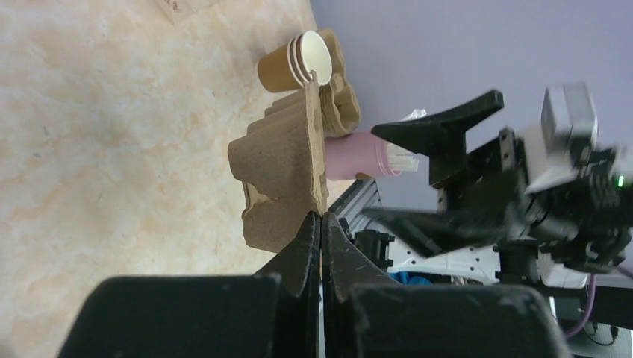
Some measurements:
Compare the depth of the spot at pixel (192, 71) and the spot at pixel (68, 178). Which is farther?
The spot at pixel (192, 71).

When you look at this picture and think about how far things are from the camera, which would you say is nearer, the spot at pixel (262, 156) or the spot at pixel (19, 117)?
The spot at pixel (262, 156).

How far into the scene is the spot at pixel (326, 233), counting from the camera, in cm?
Around 11.6 centimeters.

Say the depth of the spot at pixel (400, 53). (in cm)
Around 77.6 centimeters.

Using depth, how far is the spot at pixel (326, 233) from the spot at pixel (19, 117), in cm?
Around 35.5 centimeters.

Tell me how far it is between the spot at pixel (68, 178) and the spot at pixel (134, 154). (in cm)
Around 7.5 centimeters.

